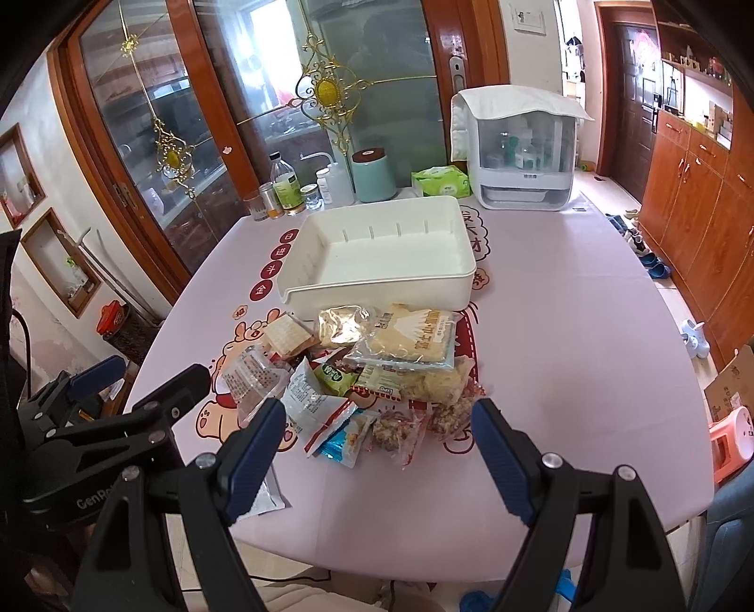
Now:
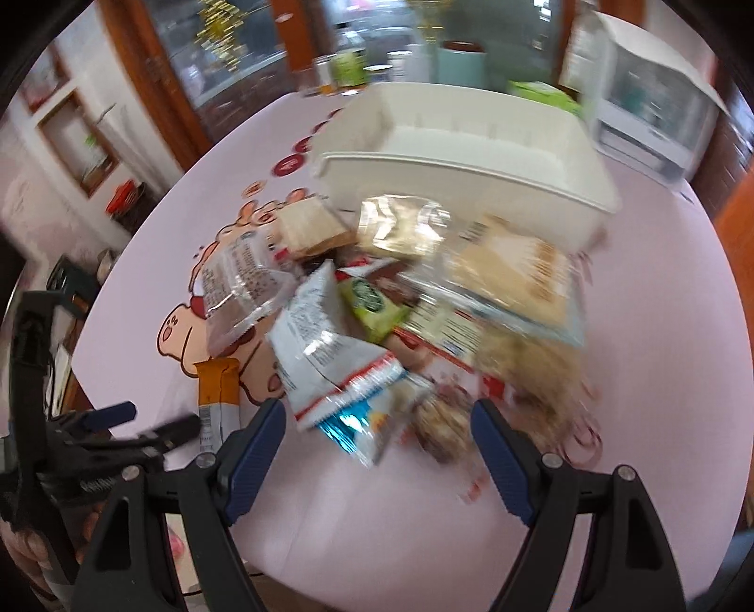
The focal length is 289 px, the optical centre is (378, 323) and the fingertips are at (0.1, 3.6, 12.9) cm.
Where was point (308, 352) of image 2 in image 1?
[305, 407]
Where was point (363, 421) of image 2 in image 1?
[344, 441]
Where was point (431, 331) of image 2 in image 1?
[371, 383]
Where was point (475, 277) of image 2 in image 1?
[385, 348]
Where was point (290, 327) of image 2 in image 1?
[292, 397]
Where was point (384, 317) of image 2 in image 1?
[343, 382]
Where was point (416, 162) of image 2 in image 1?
[343, 285]
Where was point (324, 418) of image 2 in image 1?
[321, 445]
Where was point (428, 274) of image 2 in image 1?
[360, 352]
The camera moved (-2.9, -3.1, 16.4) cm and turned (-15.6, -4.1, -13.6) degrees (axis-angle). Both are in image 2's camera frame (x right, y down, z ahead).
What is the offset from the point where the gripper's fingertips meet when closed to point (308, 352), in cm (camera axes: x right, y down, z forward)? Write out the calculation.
Match in image 1: (305, 407)
Lens distortion: too large to triangulate
Depth by eye ≈ 18.9 cm
Right of the camera = (x - centre x) · depth / focal length = (308 - 378) · 18.9 / 289 = -4.6 cm
Down from the camera = (y - centre y) · depth / focal length = (352 - 323) · 18.9 / 289 = 1.9 cm
Offset = (right, down, depth) - fingertips = (-4.6, 1.9, 18.9) - (0.1, 3.6, 12.9) = (-4.7, -1.7, 6.0) cm
Between the fingers? no
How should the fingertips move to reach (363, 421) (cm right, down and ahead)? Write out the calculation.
Match in image 1: (344, 441)
Lens distortion: too large to triangulate
Depth by eye ≈ 19.8 cm
Right of the camera ≈ -1.0 cm
Down from the camera ≈ 7.0 cm
Offset = (right, down, depth) - fingertips = (-1.0, 7.0, 19.8) - (0.1, 3.6, 12.9) = (-1.1, 3.4, 6.9) cm
Between the fingers? no
